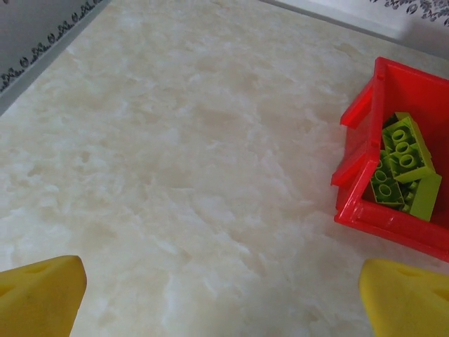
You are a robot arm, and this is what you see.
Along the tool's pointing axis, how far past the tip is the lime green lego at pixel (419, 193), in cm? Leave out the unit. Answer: 16.7
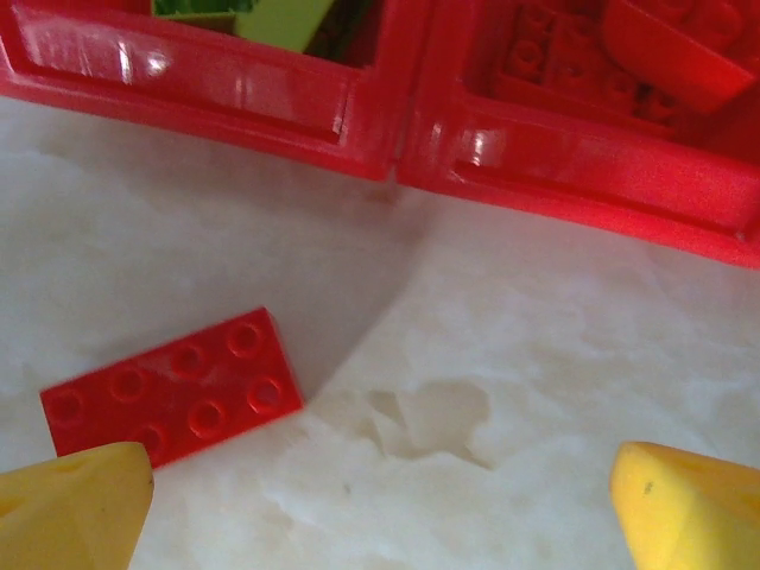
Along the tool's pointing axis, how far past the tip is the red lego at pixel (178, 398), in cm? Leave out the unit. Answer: 3.2
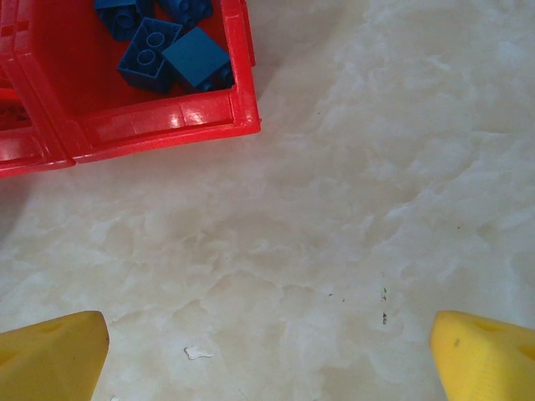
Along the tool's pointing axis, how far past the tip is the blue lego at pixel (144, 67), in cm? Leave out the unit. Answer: 18.1
